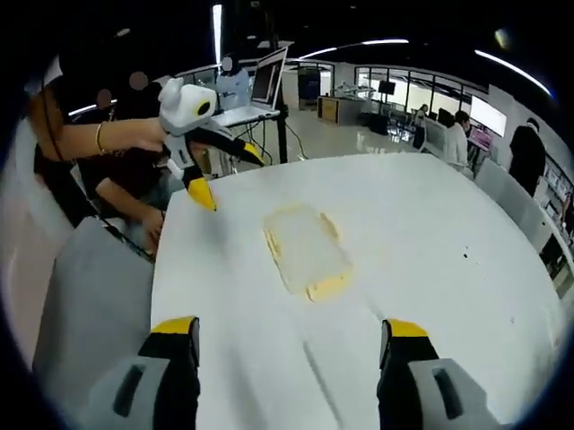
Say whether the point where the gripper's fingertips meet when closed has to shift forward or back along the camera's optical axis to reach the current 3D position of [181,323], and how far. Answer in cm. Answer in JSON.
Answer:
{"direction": "back", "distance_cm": 4.2}

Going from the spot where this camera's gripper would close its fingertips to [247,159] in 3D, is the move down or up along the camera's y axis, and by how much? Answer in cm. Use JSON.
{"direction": "up", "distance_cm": 17.6}

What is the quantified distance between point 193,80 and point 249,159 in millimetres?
5097

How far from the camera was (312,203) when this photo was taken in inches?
15.74

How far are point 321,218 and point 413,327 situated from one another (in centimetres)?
29.6

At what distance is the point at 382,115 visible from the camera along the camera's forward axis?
343.3cm

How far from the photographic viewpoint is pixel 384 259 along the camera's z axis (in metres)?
0.285

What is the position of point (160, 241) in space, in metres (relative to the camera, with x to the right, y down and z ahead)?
(-0.267, 0.026, 0.331)

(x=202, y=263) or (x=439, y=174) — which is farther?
(x=439, y=174)

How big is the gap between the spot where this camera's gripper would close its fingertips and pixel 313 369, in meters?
0.118

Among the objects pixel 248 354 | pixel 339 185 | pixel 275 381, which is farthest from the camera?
pixel 339 185

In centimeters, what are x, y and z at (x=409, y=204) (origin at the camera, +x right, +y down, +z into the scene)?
(30.2, -6.1, 39.7)

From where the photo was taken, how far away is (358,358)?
17.7 centimetres

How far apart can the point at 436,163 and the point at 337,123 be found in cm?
374.5

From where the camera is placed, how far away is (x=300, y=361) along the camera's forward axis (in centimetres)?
18.1

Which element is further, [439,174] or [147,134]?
[439,174]

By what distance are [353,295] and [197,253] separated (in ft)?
0.867

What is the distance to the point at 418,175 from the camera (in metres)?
0.534

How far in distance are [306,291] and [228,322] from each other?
0.378 feet

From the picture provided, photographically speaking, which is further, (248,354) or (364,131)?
(364,131)

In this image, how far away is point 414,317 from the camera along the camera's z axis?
20.4 cm

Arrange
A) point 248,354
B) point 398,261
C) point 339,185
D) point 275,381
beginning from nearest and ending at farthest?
1. point 275,381
2. point 248,354
3. point 398,261
4. point 339,185

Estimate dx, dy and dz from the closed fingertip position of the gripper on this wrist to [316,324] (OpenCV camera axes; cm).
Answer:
(2.5, 6.6, 8.9)

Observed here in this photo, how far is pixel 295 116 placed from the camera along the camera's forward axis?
4.466 metres

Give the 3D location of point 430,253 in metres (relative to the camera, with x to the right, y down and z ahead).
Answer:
(0.274, 0.048, 0.284)

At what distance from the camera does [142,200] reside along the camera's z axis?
0.717 meters

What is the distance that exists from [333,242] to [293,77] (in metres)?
6.018
